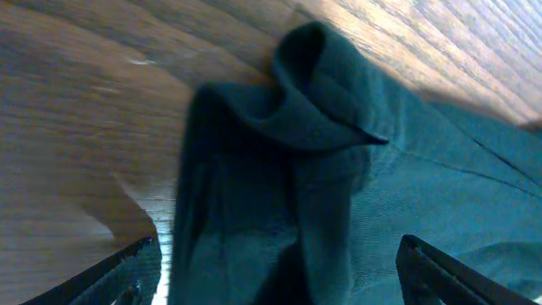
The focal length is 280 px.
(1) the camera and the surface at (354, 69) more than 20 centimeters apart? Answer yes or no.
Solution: no
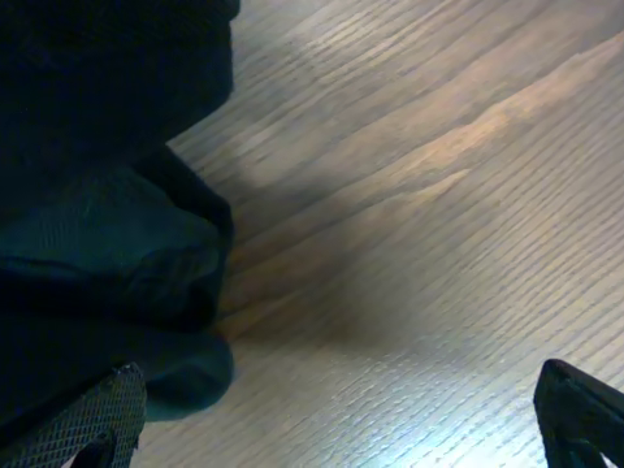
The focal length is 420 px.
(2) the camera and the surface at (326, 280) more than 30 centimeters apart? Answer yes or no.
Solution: no
